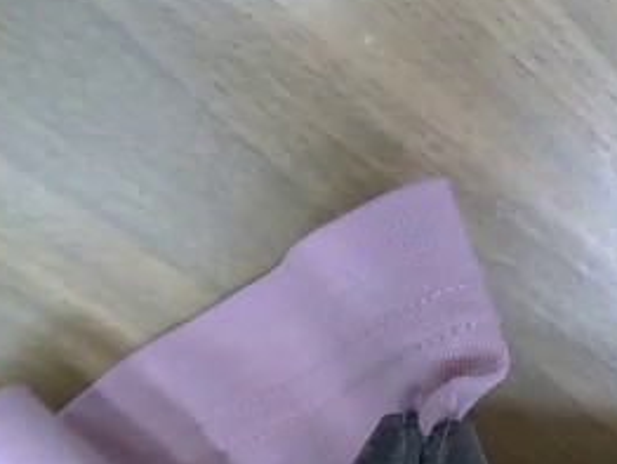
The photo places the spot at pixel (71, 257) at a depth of 177 mm.
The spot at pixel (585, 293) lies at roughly 172 mm from the camera.
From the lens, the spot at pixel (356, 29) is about 165 mm away.
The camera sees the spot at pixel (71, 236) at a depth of 176 mm.
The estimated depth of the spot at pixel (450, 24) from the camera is 164 mm.
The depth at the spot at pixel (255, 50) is 167 mm.
